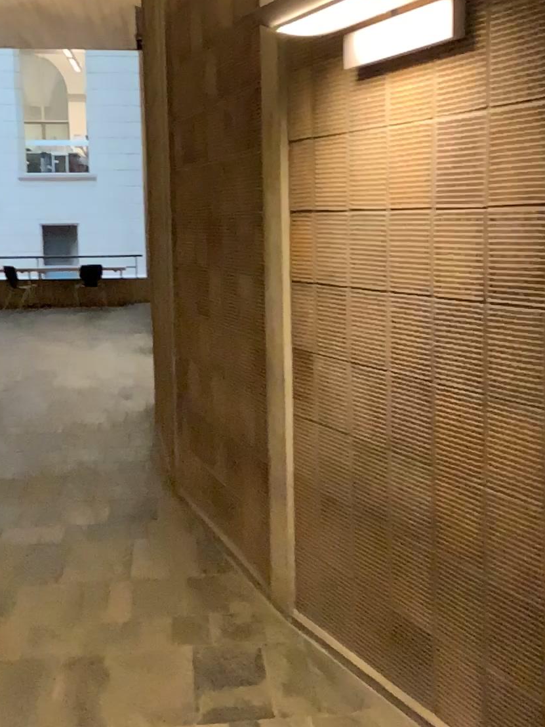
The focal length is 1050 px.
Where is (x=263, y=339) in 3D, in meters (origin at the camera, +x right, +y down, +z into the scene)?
(-0.04, -0.10, 4.24)

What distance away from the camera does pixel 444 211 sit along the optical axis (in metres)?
2.90

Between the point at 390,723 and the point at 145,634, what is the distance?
1095 mm

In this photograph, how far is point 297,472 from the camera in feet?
13.0

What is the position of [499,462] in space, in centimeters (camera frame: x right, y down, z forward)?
(60, 26, 277)

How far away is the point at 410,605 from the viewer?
10.6 ft

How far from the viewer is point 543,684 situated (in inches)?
105

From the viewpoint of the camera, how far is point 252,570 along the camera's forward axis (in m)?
4.54

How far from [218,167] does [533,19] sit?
225cm

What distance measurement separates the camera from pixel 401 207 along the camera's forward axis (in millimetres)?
3113

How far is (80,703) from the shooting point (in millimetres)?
3369

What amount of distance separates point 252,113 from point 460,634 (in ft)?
7.17

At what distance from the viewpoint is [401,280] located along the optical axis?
124 inches

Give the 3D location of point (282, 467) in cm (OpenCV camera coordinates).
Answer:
(4, 41, 410)

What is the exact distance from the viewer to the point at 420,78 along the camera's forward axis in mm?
2950
